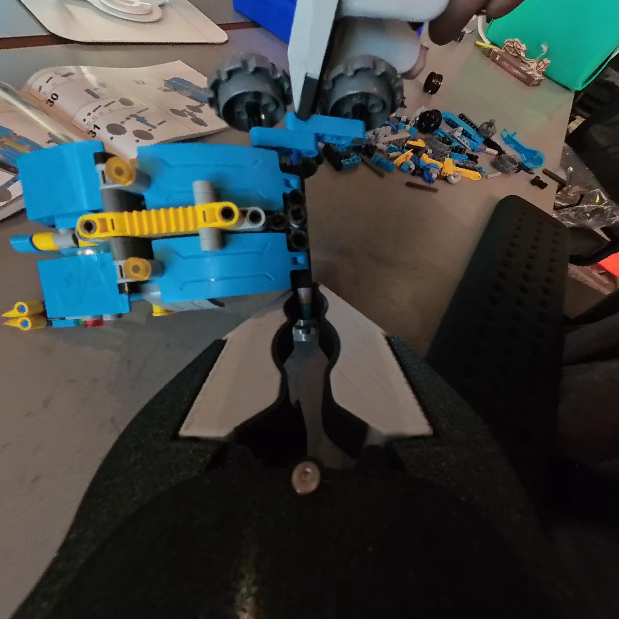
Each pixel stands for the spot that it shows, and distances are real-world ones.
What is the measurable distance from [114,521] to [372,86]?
0.531 feet

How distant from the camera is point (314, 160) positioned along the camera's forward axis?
12.9 cm

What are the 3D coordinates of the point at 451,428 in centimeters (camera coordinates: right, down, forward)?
(3.5, 3.0, 6.5)

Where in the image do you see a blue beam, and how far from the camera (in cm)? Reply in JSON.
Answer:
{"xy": [308, 132], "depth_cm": 11.8}

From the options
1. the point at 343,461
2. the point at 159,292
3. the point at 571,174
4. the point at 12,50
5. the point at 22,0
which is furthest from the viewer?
the point at 571,174

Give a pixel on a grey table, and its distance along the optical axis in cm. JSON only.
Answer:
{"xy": [83, 385], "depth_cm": 14.4}

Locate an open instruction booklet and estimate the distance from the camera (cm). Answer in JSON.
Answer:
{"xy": [110, 103], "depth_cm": 23.8}

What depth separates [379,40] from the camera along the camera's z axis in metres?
0.128

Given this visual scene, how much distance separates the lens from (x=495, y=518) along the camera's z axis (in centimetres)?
4.9

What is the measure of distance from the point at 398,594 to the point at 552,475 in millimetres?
215

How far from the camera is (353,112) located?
4.93 inches

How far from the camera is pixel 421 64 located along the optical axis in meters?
0.141

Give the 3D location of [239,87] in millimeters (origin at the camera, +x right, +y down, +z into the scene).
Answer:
(-29, -94, 109)

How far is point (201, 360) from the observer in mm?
84

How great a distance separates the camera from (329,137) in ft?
0.406

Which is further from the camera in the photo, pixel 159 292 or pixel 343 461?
pixel 343 461

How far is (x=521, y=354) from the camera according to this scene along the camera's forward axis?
0.215 meters

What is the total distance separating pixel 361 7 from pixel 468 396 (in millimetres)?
219

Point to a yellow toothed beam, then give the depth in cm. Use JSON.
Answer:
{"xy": [157, 221], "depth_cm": 9.3}

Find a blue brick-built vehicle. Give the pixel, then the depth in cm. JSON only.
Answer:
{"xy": [207, 234], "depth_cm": 9.4}

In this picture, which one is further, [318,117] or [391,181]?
[391,181]

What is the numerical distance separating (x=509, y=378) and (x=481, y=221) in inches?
9.02
